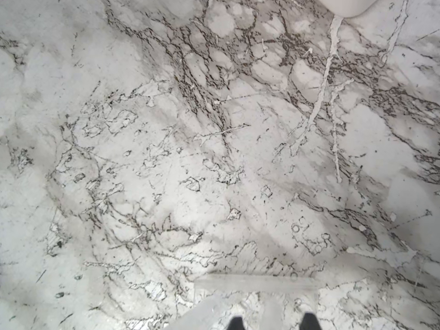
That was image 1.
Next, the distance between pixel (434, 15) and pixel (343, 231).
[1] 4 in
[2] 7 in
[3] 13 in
2
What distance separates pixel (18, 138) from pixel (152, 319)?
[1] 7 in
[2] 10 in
1
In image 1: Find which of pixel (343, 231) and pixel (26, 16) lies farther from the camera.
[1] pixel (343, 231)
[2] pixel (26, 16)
2
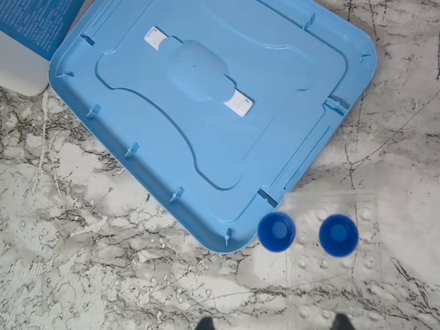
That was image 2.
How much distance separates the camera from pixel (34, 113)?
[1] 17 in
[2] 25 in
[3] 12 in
1
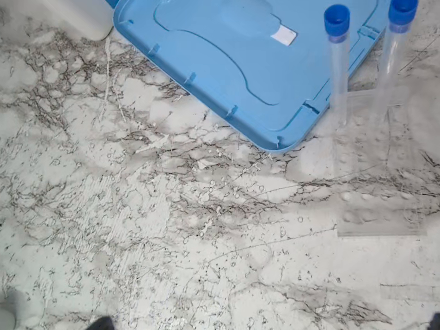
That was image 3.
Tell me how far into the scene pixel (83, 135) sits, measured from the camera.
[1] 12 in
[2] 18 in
2
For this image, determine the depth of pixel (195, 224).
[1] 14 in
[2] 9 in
1
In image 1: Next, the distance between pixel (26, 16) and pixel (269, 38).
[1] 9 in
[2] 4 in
1
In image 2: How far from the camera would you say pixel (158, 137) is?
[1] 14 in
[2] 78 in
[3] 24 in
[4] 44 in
1
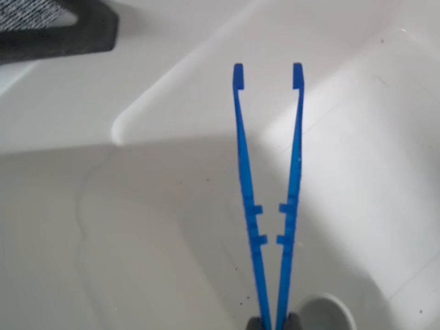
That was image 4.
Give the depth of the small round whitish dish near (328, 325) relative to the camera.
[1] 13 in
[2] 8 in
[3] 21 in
2
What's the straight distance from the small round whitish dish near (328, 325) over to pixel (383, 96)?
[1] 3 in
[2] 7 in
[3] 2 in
2
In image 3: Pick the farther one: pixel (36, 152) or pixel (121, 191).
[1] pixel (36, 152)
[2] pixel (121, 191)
1
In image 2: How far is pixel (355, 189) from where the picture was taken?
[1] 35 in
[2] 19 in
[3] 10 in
3
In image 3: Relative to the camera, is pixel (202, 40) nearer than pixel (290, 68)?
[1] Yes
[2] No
2
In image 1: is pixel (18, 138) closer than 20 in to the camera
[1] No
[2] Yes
2
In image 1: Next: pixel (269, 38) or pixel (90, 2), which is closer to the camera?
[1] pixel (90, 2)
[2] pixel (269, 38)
2
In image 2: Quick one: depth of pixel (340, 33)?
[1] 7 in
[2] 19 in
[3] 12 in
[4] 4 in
3
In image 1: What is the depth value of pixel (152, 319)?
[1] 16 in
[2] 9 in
2
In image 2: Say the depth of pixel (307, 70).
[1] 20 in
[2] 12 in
2
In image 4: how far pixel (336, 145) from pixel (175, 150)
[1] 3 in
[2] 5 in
2
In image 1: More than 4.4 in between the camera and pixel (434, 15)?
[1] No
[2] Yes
2
